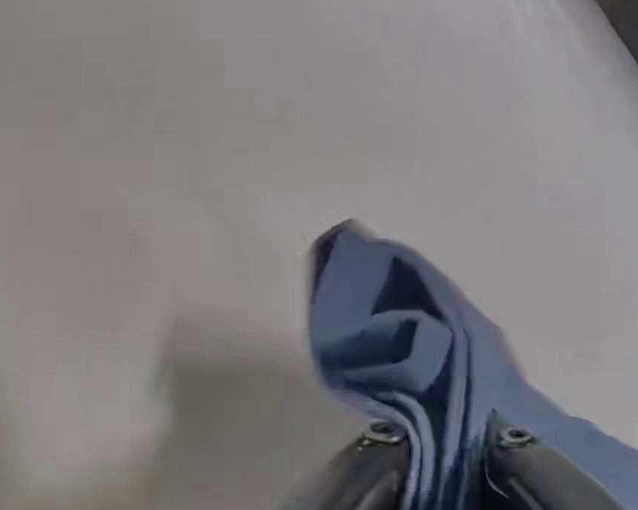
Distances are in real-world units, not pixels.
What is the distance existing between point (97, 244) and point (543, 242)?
296 millimetres

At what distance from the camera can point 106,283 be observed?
141 millimetres

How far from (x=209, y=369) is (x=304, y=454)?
48mm

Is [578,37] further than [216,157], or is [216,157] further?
[578,37]

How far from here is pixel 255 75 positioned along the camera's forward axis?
0.661 ft

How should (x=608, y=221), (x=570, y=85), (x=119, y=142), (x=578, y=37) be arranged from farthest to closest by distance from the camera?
(x=578, y=37) > (x=570, y=85) > (x=608, y=221) > (x=119, y=142)

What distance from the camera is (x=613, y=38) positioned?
2.897ft

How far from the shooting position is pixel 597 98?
52.5cm

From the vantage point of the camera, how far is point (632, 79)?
82.8cm

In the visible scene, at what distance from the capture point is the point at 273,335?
16.7 cm

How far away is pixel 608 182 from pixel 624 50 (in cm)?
93.0

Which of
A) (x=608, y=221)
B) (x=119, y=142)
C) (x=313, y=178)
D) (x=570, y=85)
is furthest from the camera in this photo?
(x=570, y=85)

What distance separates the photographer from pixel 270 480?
146mm

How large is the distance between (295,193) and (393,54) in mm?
142

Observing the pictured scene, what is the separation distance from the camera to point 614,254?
366 mm

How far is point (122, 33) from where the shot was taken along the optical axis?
0.17 meters

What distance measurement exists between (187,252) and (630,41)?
312.9cm

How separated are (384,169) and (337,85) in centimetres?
5.6

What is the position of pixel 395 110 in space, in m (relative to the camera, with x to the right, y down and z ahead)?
(0.044, -0.089, 0.250)

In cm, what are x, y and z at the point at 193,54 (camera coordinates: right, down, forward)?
(-6.4, -9.1, 18.6)

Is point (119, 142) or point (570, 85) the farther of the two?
point (570, 85)

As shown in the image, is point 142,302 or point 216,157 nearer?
point 142,302

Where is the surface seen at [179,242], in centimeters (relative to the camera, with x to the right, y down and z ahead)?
(-5.3, -0.4, 15.9)
